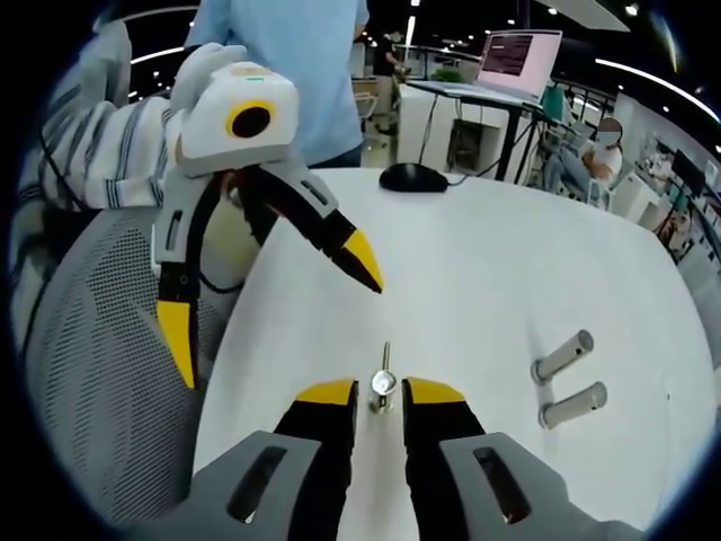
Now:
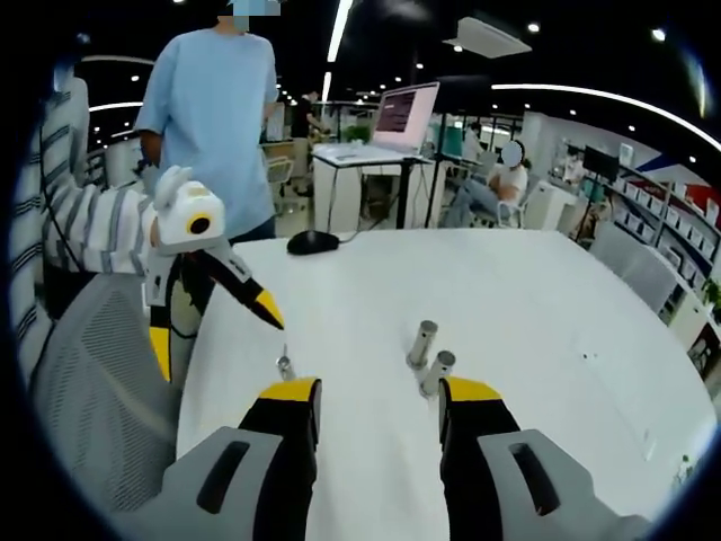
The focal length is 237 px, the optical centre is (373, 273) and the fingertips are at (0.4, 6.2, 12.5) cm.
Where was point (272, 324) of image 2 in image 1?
[364, 283]
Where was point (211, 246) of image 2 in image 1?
[271, 159]
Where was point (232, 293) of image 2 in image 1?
[304, 234]
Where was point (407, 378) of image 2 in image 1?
[528, 395]
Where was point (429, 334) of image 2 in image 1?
[584, 351]
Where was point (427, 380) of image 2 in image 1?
[552, 404]
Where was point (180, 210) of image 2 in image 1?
[215, 97]
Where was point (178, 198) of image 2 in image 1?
[213, 83]
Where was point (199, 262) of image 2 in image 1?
[252, 183]
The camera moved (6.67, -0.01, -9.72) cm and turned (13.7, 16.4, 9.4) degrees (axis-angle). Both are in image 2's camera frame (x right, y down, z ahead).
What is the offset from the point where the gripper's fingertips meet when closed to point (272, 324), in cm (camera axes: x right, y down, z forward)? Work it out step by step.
Match in image 1: (364, 283)
Lens distortion: too large to triangulate
Depth ≈ 25.5 cm
Right of the camera ≈ -11.8 cm
Down from the camera ≈ 6.0 cm
From the fingertips = (right, down, depth) − fingertips = (-11.8, 6.0, 25.5) − (0.4, 6.2, 12.5) = (-12.2, -0.2, 13.0) cm
Would closing now pinch that exact spot? no
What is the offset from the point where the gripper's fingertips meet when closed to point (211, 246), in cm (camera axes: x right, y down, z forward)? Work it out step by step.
Match in image 1: (271, 159)
Lens distortion: too large to triangulate
Depth ≈ 21.1 cm
Right of the camera ≈ -17.5 cm
Down from the camera ≈ -2.9 cm
From the fingertips = (right, down, depth) − fingertips = (-17.5, -2.9, 21.1) − (0.4, 6.2, 12.5) = (-17.9, -9.1, 8.6) cm
Would closing now pinch that exact spot? no
